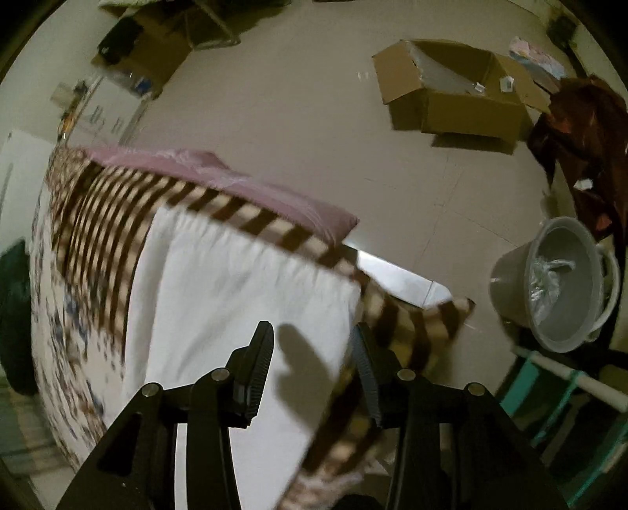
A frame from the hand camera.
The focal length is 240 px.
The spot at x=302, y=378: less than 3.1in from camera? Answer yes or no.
no
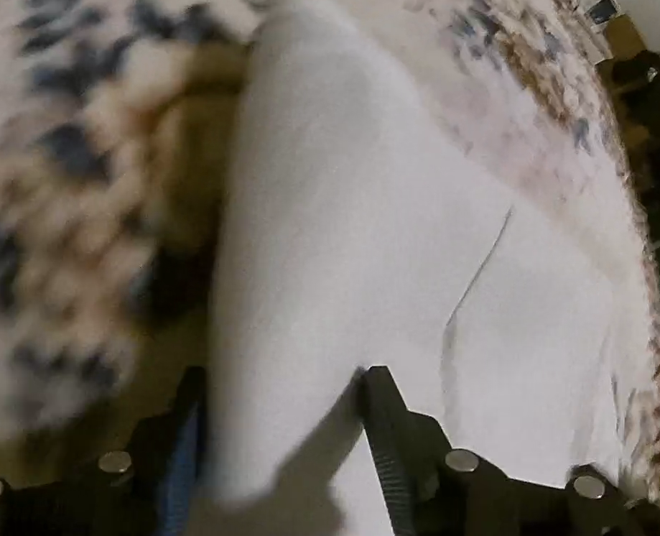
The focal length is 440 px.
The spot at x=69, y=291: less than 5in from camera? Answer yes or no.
yes
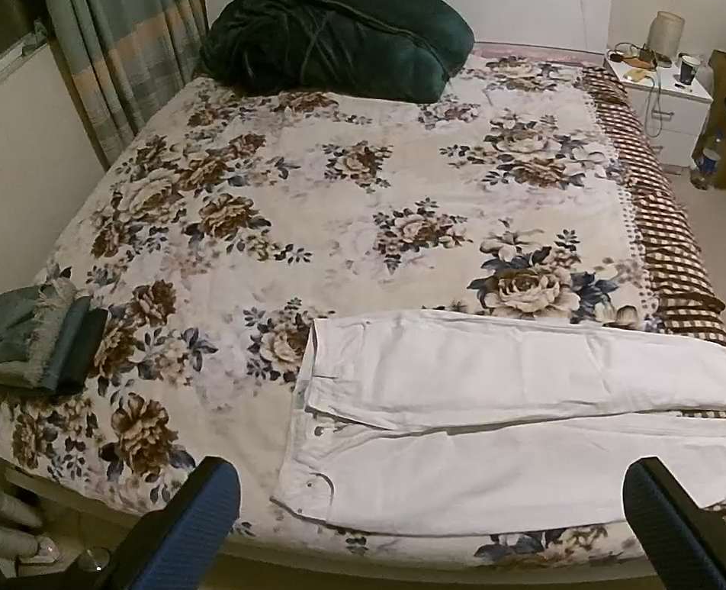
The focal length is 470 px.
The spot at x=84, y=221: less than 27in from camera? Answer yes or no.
no
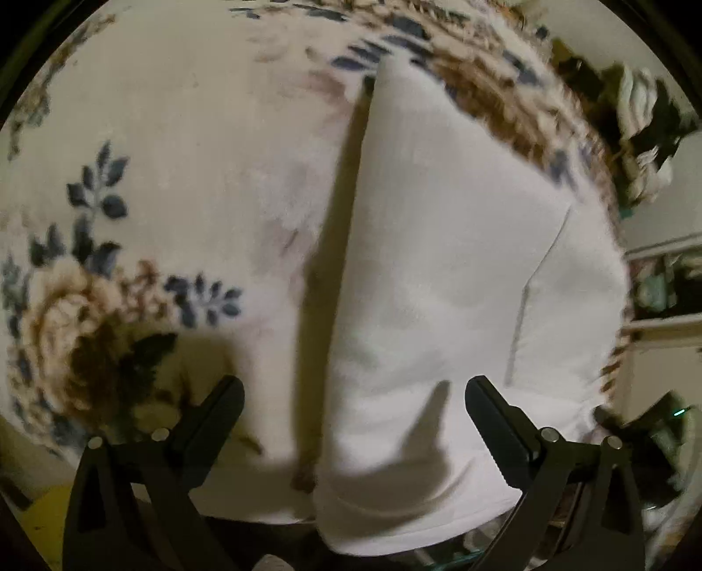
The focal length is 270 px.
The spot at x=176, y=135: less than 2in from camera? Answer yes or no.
no
